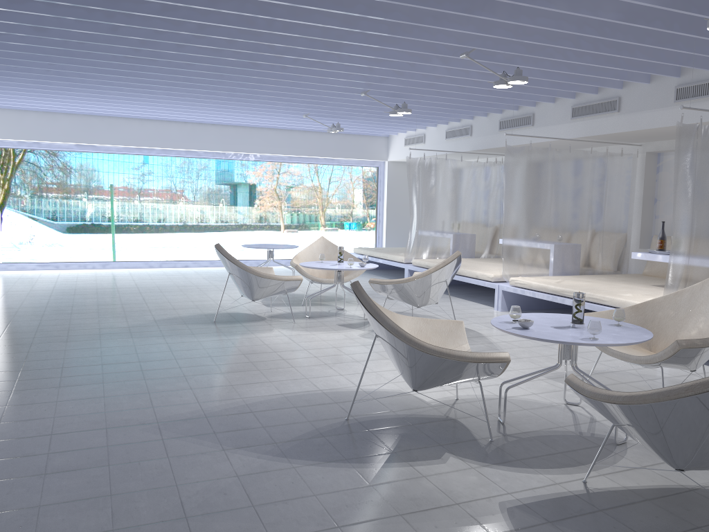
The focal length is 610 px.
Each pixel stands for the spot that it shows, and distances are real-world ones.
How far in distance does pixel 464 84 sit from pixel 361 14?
8.68ft

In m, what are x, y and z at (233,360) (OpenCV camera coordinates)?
(-0.89, 0.69, 4.50)

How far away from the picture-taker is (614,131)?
6669 millimetres

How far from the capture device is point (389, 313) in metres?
3.63

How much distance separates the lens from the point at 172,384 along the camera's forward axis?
153 inches

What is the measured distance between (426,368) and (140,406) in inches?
64.8

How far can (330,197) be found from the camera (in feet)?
43.5

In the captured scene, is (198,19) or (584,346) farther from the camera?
(584,346)

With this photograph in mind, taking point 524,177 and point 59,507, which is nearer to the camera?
point 59,507

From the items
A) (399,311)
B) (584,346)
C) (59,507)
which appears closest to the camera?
(59,507)

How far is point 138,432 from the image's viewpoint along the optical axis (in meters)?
3.07

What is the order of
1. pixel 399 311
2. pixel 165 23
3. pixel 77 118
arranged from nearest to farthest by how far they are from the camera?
pixel 165 23, pixel 399 311, pixel 77 118

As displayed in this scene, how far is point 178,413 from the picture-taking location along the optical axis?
3.36 meters

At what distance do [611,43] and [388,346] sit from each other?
3.56 m

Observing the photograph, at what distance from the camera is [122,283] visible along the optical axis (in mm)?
8415

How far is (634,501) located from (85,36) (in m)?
5.15

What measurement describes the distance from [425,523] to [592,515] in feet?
2.14

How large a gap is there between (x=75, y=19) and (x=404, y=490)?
14.2 feet

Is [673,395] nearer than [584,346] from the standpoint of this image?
Yes

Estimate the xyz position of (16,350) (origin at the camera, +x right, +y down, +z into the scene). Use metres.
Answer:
(-2.55, 0.64, 4.63)

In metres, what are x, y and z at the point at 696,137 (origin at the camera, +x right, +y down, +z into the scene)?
(2.67, -1.00, 4.79)

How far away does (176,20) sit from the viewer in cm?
473

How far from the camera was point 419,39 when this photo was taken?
4.79 metres
